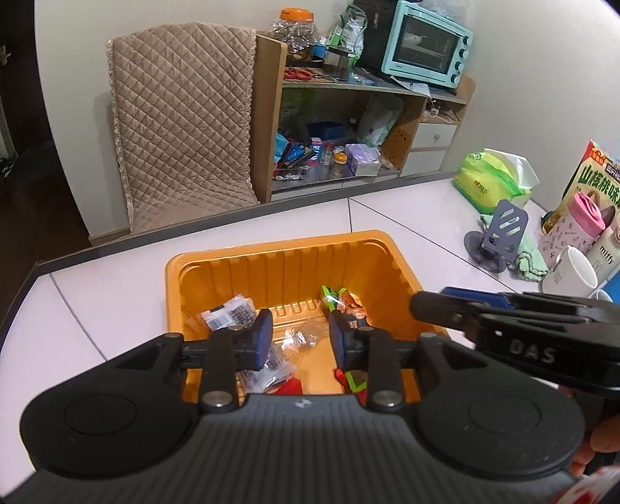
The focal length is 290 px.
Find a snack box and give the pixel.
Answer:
(597,174)

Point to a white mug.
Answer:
[570, 273]

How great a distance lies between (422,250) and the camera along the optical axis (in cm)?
37.9

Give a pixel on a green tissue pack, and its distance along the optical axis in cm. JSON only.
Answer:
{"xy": [492, 178], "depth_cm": 43.4}

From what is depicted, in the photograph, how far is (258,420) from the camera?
53mm

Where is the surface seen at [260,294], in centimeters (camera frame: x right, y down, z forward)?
(-4.1, 4.7, 27.1)

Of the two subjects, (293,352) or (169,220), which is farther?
(169,220)

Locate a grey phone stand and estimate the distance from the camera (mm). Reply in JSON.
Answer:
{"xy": [500, 236], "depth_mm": 344}

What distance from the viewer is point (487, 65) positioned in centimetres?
84.4

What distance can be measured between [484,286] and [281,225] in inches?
11.77

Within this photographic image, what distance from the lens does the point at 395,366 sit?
0.07 meters

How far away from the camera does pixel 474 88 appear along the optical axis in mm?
953

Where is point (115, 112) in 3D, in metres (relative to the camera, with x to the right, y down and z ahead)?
(-0.527, -0.371, 0.621)

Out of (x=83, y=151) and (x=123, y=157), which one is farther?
(x=83, y=151)

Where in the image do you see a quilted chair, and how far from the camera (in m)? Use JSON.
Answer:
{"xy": [181, 128], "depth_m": 0.763}

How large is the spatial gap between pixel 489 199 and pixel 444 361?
0.49m

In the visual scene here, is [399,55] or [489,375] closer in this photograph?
[489,375]

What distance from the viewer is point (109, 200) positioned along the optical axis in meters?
1.04

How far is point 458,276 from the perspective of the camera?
1.165 ft

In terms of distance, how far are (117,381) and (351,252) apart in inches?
9.59

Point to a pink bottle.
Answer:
[573,225]

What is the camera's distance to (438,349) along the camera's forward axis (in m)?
0.08

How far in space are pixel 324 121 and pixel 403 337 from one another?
1150mm
